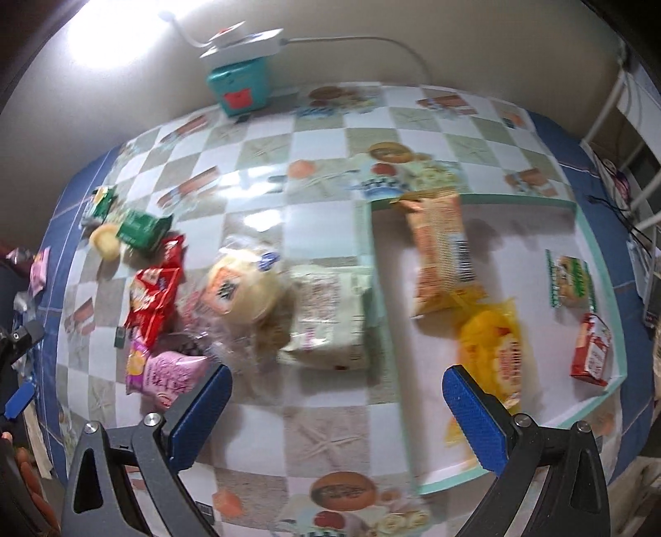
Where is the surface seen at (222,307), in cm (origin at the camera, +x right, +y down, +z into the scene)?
(-7.9, 1.1, 16.6)

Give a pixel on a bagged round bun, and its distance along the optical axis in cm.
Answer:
(243, 289), 16.9 cm

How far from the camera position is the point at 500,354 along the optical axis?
5.43 inches

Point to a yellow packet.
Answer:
(491,346)

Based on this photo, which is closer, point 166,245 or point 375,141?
point 166,245

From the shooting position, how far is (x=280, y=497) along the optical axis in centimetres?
15.4

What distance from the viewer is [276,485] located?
0.519 ft

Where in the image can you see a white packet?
(330, 318)

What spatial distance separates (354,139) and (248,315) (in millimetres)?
236

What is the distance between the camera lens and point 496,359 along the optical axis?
0.449 feet

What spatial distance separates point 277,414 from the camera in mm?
179

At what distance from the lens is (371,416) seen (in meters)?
0.176

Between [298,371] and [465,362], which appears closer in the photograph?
[465,362]

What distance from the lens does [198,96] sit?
304 millimetres

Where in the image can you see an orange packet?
[442, 252]

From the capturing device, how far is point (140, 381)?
15.3cm

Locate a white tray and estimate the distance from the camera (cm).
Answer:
(516, 199), 20.2 cm

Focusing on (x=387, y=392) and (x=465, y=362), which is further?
(x=387, y=392)

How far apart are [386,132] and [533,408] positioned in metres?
0.345

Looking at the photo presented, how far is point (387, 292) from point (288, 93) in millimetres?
364

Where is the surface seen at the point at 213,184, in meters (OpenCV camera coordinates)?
(-0.142, -0.126, 0.256)

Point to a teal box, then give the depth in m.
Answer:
(240, 88), 0.257 m

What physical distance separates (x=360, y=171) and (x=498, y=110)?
32.0 centimetres
